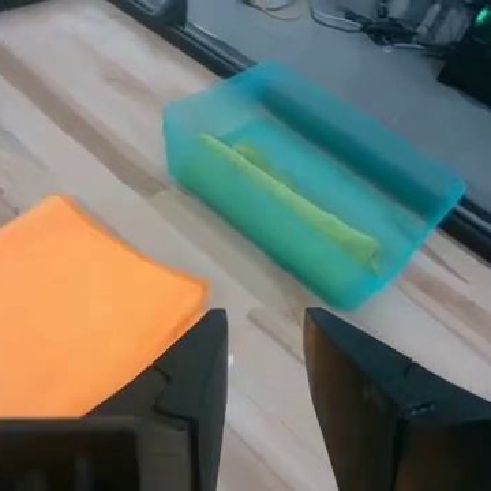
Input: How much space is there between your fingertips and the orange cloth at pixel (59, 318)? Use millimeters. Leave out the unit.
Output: 268
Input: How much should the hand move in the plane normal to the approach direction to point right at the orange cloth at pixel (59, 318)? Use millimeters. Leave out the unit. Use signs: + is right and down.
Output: [-135, 114]
